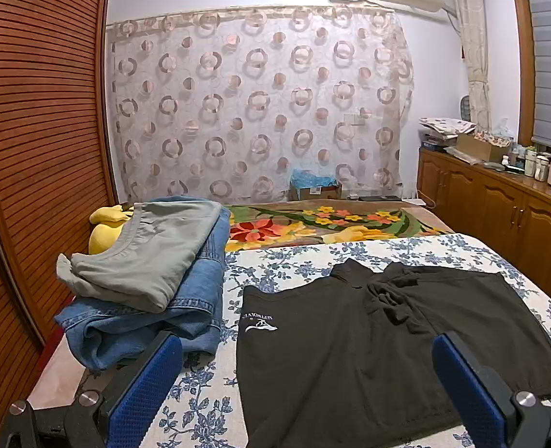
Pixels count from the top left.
distance camera the blue-flowered bedspread at pixel (197, 416)
A) 0.37 m B) 0.12 m C) 0.66 m D) 0.21 m
D)
From where this photo was taken, how far away is the yellow plush toy at pixel (105, 227)?
A) 1.65 m B) 3.11 m C) 5.84 m D) 0.88 m
D)
What distance is the spot at pixel (273, 192) from the camera at?
A) 0.31 m B) 2.10 m C) 0.58 m D) 1.10 m
B)
What's the depth to the spot at pixel (246, 23)?
A) 0.95 m B) 1.71 m
B)
Depth estimate for the spot at pixel (361, 205), please.
A) 0.57 m B) 0.36 m C) 1.43 m D) 0.90 m
C)
